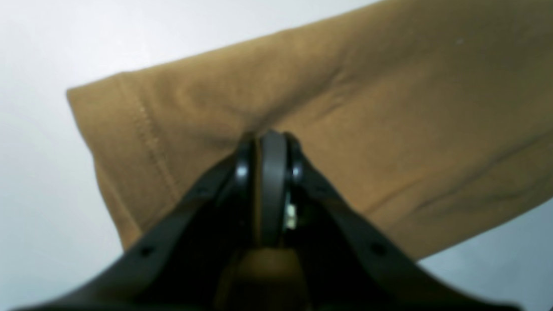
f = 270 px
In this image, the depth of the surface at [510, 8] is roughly 6.4in.
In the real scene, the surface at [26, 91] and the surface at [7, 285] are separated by 3.7in, point to point.
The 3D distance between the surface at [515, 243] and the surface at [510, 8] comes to 5.9in.
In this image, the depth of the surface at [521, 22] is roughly 6.5in.
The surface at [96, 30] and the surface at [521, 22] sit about 9.0in from each other.
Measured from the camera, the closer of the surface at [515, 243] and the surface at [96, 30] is the surface at [96, 30].
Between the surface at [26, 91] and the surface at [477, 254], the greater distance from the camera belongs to the surface at [477, 254].
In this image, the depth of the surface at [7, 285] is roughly 4.8in.
